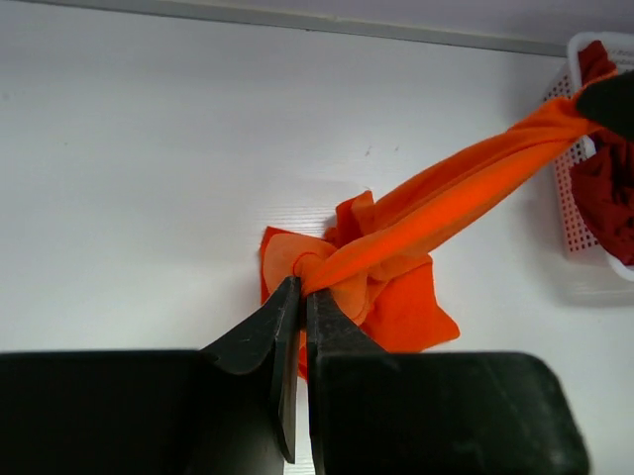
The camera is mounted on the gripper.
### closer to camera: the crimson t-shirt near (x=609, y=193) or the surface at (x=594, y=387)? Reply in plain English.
Looks like the crimson t-shirt near (x=609, y=193).

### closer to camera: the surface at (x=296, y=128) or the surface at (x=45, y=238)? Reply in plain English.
Looks like the surface at (x=45, y=238).

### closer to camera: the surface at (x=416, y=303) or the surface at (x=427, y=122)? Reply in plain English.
Looks like the surface at (x=416, y=303).

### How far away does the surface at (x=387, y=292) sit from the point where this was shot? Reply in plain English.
Roughly 49.2 centimeters from the viewpoint.

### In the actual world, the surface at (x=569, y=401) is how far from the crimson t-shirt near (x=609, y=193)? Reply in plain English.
The distance is about 28.9 centimeters.

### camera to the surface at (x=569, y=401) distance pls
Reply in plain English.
Roughly 53.5 centimeters.

